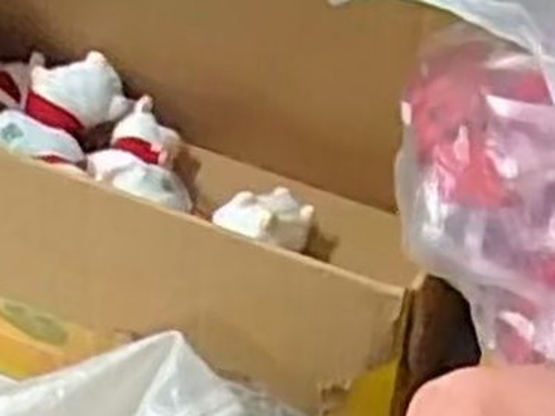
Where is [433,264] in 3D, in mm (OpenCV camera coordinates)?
(86, 31, 633)

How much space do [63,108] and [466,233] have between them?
48.9 centimetres

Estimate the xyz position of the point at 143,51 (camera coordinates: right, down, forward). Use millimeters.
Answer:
(-114, -135, 1005)

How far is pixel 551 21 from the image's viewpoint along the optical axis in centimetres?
56.0

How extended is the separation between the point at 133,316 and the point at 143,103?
32.0 cm

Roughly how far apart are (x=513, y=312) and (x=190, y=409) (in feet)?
0.598

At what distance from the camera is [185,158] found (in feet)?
3.433

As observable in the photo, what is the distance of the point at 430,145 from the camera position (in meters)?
0.635

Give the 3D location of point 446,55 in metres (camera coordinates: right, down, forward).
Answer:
(0.101, -0.090, 0.680)

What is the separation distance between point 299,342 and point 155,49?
39.1 centimetres

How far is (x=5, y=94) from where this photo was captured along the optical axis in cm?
100.4

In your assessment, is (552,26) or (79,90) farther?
(79,90)

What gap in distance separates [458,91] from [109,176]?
1.304 feet

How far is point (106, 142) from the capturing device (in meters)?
1.019

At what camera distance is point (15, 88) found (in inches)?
41.33

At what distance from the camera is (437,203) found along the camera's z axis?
2.057ft

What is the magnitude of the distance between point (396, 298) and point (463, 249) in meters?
0.047

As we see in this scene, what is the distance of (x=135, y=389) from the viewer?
0.664 meters

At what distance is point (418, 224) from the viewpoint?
2.093ft
